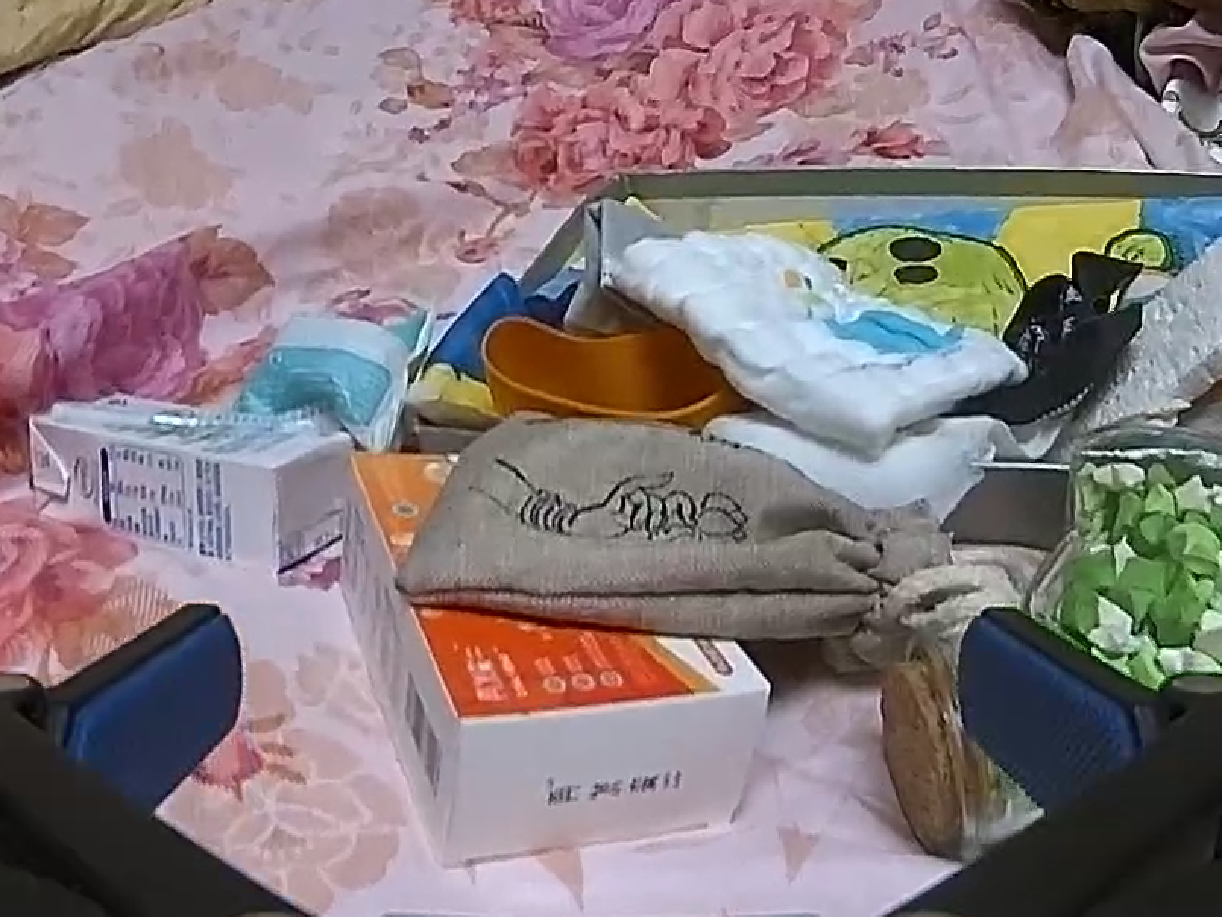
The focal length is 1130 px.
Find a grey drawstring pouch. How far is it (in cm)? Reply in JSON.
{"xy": [682, 533], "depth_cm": 28.9}
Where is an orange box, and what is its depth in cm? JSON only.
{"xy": [539, 738], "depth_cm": 23.3}
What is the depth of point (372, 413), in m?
0.388
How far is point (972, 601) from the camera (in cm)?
26.1
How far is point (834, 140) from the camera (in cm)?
68.0
